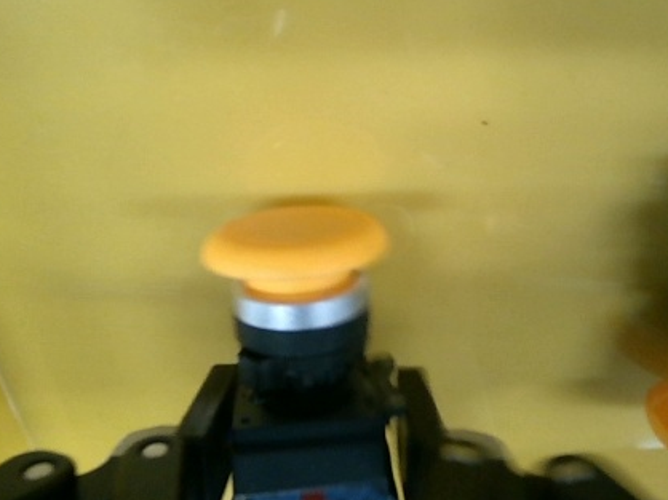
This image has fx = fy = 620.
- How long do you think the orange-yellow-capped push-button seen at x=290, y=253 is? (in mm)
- 39 mm
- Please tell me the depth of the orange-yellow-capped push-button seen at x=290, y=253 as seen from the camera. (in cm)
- 13.0 cm
